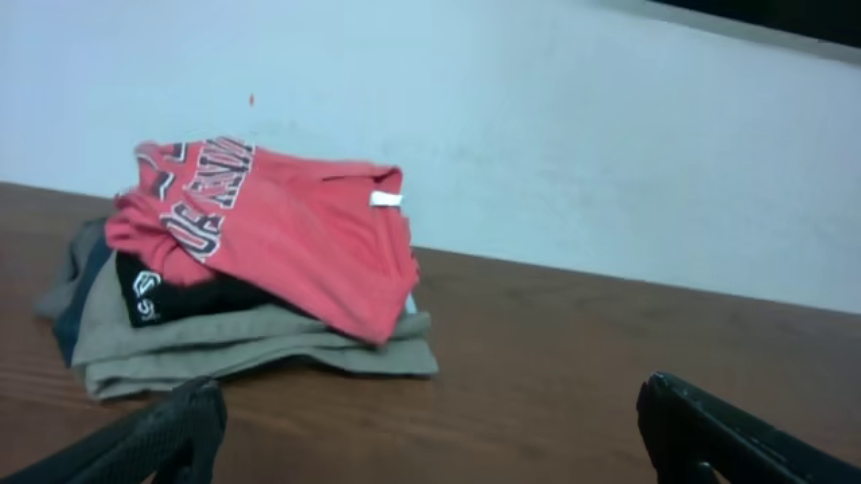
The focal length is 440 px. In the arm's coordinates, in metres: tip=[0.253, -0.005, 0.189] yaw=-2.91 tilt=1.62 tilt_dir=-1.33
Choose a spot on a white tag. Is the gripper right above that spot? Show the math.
White tag: pixel (384, 199)
Spot straight below the gripper: below the picture
Error right in the picture ≈ -0.032 m
Error up in the picture ≈ 0.298 m
Picture right, in the arm's axes = (cos(yaw), sin(yaw)) = (cos(-2.91), sin(-2.91)) = (-0.973, -0.230)
Picture up, in the arm's axes = (-sin(yaw), cos(yaw)) = (0.230, -0.973)
Move = error right × picture right + error up × picture up = -0.032 × (-0.973, -0.230) + 0.298 × (0.230, -0.973) = (0.100, -0.283) m
Goal = tip + move = (0.253, -0.005) + (0.100, -0.283) = (0.353, -0.288) m
Length of the move = √(0.100² + (-0.283)²) = 0.300 m
Lined up (within 0.02 m)? 0.300 ≥ 0.02, so no
